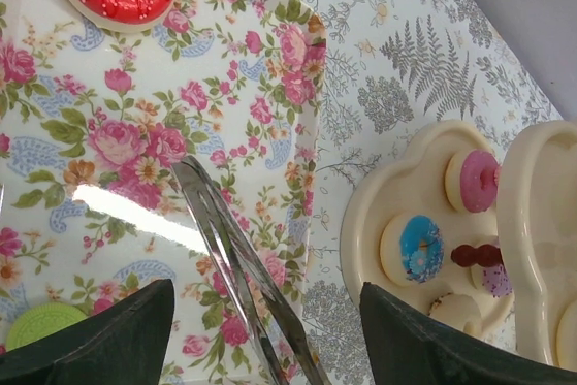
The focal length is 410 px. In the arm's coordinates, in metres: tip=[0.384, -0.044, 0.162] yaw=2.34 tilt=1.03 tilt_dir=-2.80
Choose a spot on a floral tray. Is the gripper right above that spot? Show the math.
Floral tray: pixel (91, 109)
Going straight down, the gripper lands at: (149, 273)
Error right in the picture ≈ -0.038 m
Error up in the picture ≈ 0.098 m
Picture right, in the arm's axes = (cos(yaw), sin(yaw)) = (cos(2.34), sin(2.34)) = (-0.696, 0.718)
Picture up, in the arm's axes = (-sin(yaw), cos(yaw)) = (-0.718, -0.696)
Move = error right × picture right + error up × picture up = -0.038 × (-0.696, 0.718) + 0.098 × (-0.718, -0.696) = (-0.044, -0.095) m
Target = tip + move = (0.384, -0.044) + (-0.044, -0.095) = (0.340, -0.139) m
Distance to move = √((-0.044)² + (-0.095)²) = 0.105 m
Lined up (within 0.02 m)? 0.105 ≥ 0.02, so no
